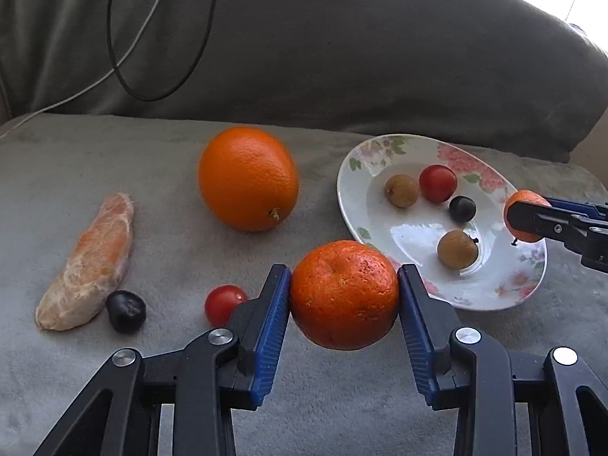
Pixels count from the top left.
(1) How wide is the cherry tomato at [438, 183], for grasping purposes?
[A] 3.2 cm
[B] 5.6 cm
[C] 1.8 cm
Solution: [A] 3.2 cm
(2) Can you tell me which is farther away, the peeled citrus segment at [76, 295] or the big orange at [343, 285]?
[A] the peeled citrus segment
[B] the big orange
Solution: [A] the peeled citrus segment
(3) What is the depth value of the cherry tomato at [438, 183]?
[A] 26.8 cm
[B] 115.5 cm
[C] 70.9 cm
[D] 43.6 cm
Solution: [A] 26.8 cm
